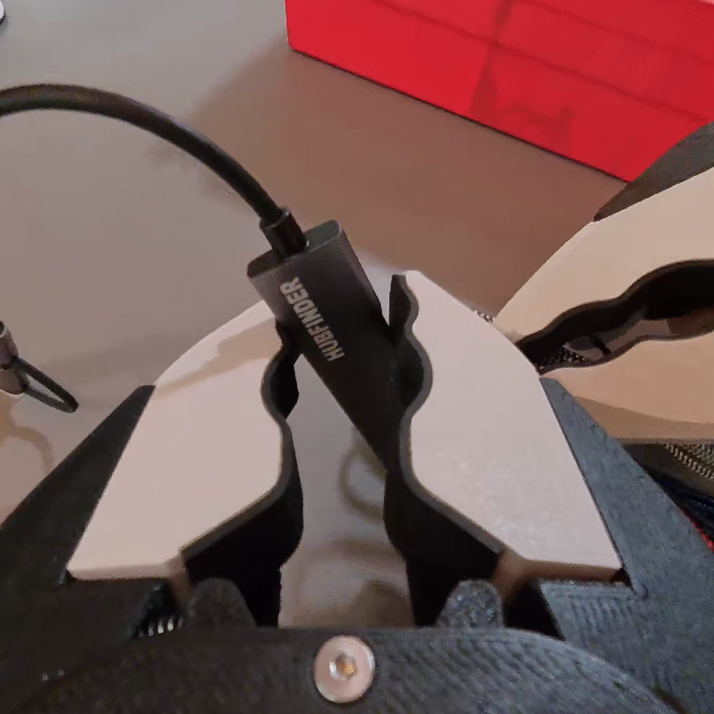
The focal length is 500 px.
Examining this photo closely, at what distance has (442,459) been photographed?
79 millimetres

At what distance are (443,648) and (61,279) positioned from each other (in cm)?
22.6

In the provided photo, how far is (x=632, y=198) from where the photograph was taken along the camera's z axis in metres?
0.135

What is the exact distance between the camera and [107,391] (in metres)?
0.197

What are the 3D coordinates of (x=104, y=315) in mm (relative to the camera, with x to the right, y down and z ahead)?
(-109, -19, 213)

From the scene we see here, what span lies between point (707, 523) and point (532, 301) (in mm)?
134

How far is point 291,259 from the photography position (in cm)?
10.0

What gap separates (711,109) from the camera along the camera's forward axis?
0.831 feet

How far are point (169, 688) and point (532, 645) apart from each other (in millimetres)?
36

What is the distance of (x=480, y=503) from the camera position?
0.072 m

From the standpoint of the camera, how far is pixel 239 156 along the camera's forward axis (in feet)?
0.898

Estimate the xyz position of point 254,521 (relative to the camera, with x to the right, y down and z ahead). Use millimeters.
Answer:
(-14, 22, 70)

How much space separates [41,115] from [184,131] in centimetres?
25.5

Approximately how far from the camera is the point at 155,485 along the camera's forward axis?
7.5 centimetres

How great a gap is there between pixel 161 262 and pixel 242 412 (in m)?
0.170

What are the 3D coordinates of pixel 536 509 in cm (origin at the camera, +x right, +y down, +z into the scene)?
(2.5, 2.1, 7.1)

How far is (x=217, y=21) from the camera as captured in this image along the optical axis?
1.107ft
